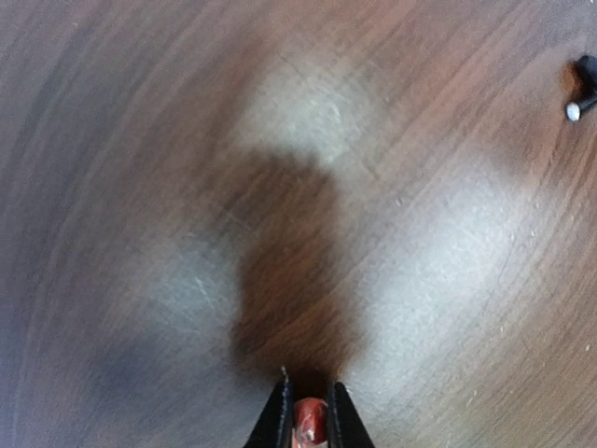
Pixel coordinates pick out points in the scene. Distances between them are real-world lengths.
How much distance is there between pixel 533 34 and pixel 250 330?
0.14 m

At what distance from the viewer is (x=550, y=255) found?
9.2 centimetres

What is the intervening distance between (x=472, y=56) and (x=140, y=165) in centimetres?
10.7

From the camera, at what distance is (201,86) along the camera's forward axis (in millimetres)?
78

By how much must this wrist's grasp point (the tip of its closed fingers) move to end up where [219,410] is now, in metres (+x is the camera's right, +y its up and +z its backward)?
(-0.032, -0.010, -0.005)

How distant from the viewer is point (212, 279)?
0.09 m

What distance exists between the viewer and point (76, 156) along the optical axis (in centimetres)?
8.0

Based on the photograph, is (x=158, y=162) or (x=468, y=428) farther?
(x=468, y=428)

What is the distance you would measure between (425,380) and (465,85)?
99 millimetres

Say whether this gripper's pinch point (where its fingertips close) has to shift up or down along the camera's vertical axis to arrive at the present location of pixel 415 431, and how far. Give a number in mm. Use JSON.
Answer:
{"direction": "down", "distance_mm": 26}

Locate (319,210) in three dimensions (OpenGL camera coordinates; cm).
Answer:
(0.4, 0.6, -8.6)

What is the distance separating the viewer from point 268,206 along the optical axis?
85 millimetres

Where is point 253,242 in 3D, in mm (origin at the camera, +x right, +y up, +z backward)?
(-15, -2, -87)

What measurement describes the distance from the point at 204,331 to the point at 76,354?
0.06m

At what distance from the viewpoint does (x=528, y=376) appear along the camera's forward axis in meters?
0.10

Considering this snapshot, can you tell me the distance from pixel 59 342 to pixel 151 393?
43 millimetres

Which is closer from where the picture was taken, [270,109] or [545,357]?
[270,109]

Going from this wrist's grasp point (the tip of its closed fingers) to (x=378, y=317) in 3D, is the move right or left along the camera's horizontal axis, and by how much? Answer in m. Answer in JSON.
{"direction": "right", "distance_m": 0.021}

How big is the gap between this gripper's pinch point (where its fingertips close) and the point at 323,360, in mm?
13

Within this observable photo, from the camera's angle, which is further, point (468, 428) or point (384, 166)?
point (468, 428)

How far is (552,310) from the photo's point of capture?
0.10 m

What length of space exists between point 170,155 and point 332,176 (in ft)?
0.15

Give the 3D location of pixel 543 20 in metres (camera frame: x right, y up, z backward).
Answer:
(0.089, 0.080, -0.075)

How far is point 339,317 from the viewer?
92 mm

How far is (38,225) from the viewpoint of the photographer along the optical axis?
8.3 centimetres
